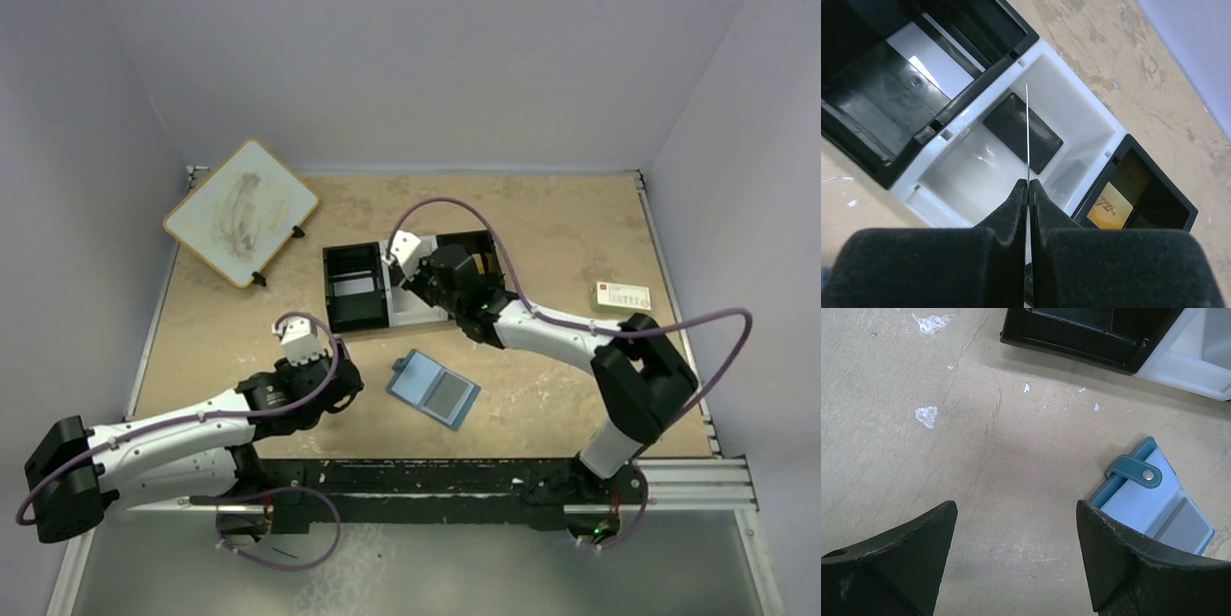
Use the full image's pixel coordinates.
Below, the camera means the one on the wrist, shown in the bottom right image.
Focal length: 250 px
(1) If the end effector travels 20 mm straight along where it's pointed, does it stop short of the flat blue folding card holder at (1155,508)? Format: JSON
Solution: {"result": true}
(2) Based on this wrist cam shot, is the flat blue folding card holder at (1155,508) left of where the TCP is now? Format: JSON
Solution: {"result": false}
